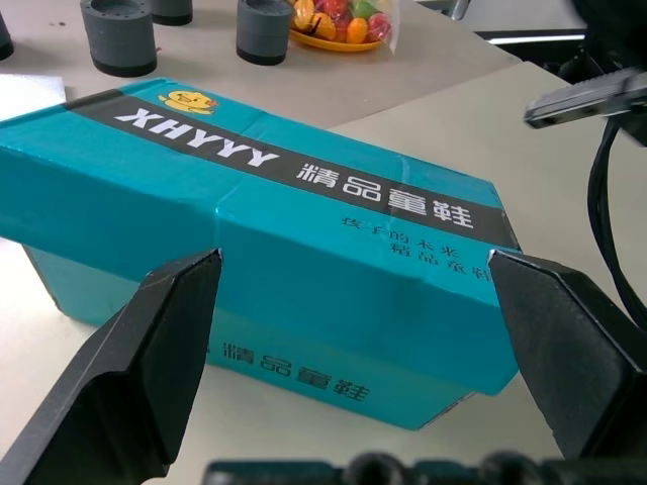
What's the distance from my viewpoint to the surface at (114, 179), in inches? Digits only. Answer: 5.1
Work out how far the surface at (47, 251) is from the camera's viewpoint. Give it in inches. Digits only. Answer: 5.8
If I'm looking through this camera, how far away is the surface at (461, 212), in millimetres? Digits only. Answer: 178
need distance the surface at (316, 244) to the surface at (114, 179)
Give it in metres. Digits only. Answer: 0.069
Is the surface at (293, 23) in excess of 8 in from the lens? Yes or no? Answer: Yes
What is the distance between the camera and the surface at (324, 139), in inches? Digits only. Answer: 8.1
